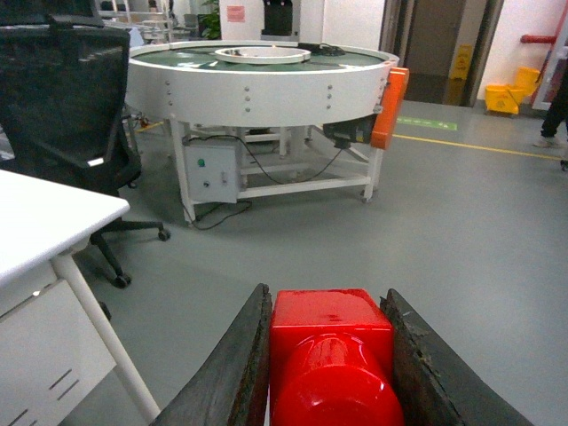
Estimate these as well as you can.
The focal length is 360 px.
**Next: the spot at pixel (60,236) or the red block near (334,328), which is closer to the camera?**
I'd say the red block near (334,328).

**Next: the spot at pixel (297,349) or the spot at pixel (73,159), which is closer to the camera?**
I'd say the spot at pixel (297,349).

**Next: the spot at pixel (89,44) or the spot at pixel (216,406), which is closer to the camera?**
I'd say the spot at pixel (216,406).

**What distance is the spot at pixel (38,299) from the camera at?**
Depth: 69.5 centimetres.

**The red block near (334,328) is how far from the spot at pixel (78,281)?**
I'd say 82.6 centimetres.

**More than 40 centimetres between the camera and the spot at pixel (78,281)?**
Yes.

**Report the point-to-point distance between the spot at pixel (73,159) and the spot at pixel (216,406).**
Best guess: 150.7 centimetres.

